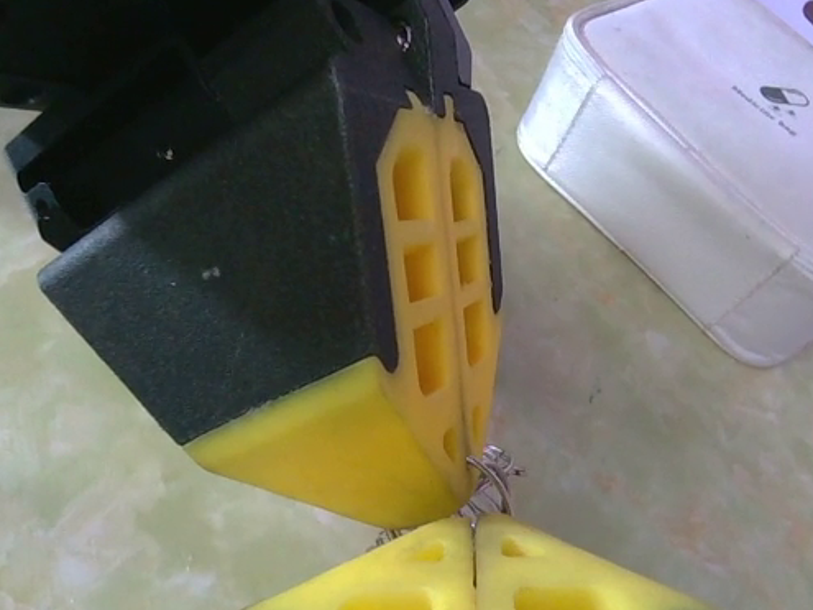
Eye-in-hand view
How far do I shift left or right to line up with the white zip case @ column 753, row 166 (centimeters)? Digits only. Positive means right. Answer: 17.3
What's the along-axis gap between the gripper tips and the white zip case @ column 753, row 166 (centimeters)? Digits only. Answer: 31.0
